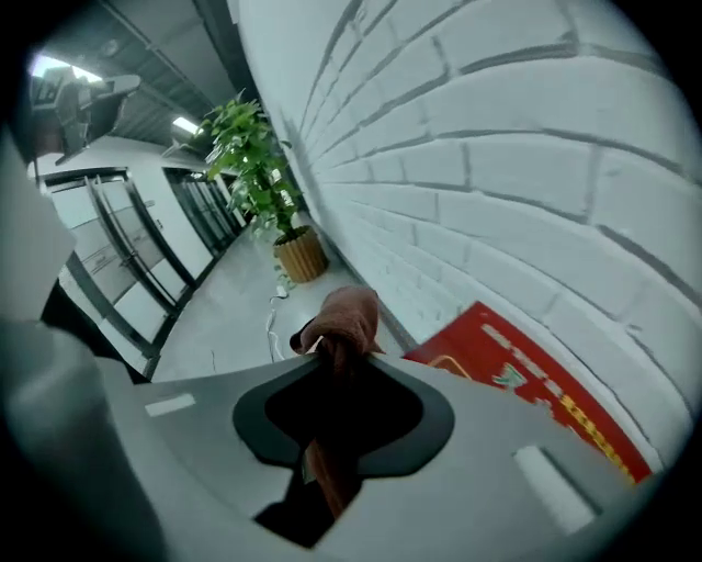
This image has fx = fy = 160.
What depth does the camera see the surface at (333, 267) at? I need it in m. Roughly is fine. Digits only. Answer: 1.36
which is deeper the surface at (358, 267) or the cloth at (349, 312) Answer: surface at (358, 267)
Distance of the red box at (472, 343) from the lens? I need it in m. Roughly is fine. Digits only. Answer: 0.12
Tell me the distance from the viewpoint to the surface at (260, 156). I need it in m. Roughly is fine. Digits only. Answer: 0.81
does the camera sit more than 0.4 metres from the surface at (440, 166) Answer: no
